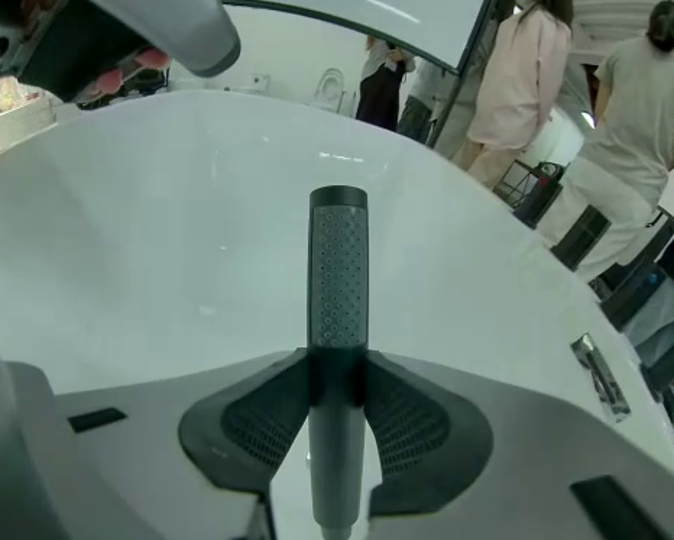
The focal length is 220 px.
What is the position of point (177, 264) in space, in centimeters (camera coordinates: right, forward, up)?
(-40.7, 48.4, 0.7)

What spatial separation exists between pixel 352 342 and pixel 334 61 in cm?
363.3

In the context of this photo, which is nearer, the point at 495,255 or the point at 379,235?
the point at 495,255

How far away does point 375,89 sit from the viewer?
1.060m

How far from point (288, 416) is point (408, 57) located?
162.3cm

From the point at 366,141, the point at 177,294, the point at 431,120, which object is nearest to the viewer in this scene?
the point at 177,294

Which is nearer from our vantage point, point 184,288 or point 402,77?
point 184,288

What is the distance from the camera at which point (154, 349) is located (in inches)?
14.95

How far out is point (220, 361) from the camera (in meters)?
0.440

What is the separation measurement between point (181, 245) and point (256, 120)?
0.400 metres

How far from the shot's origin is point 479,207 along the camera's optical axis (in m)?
0.339

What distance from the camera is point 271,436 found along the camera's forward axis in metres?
0.078

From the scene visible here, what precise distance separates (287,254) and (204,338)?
345 mm

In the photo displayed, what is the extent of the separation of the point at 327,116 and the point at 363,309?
0.626m

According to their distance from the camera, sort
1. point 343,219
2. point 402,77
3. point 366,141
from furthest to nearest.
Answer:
point 402,77
point 366,141
point 343,219

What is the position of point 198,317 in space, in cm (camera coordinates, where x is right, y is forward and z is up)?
(-33.3, 47.7, -12.1)

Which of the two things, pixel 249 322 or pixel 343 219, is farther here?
pixel 249 322

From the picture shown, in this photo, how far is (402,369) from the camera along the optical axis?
0.087 meters

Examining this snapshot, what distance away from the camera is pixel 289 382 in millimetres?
92

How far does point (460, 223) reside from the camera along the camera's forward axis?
37.2cm

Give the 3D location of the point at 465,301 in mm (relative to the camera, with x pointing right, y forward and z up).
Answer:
(207, 326, -55)

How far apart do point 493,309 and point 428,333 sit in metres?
0.124

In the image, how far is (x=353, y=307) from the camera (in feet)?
0.341
